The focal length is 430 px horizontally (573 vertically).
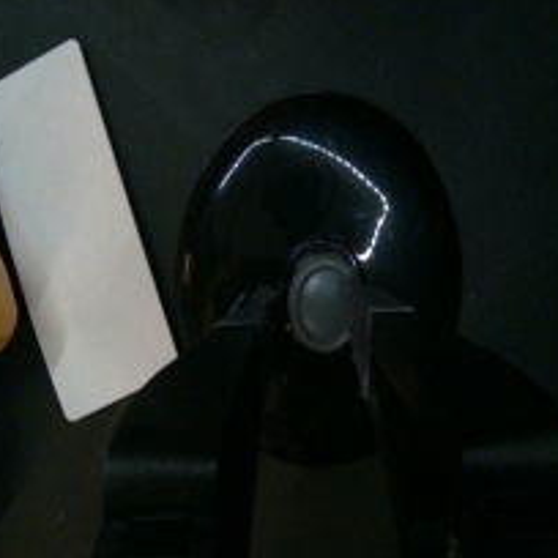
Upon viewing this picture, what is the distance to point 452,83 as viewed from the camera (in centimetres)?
17.7

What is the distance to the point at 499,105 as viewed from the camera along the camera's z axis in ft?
0.580

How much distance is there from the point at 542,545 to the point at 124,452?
6.8cm

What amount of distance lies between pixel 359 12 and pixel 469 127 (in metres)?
0.059

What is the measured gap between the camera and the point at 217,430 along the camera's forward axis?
7.5cm

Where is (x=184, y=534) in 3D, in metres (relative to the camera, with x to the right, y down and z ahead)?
(-0.015, 0.031, 0.071)

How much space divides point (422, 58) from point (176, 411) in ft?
0.499

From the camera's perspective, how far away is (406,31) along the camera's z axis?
175mm

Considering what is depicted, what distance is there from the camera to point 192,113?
182 mm

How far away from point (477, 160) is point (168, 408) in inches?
6.08

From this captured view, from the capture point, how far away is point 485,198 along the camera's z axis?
0.593ft

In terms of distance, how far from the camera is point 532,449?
7.1cm

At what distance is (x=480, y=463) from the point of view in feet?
0.232

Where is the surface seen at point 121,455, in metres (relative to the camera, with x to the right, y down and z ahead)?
(-0.026, 0.022, 0.073)

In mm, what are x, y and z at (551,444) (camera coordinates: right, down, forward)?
(45, 21, 71)

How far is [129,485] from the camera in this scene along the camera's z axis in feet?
0.235
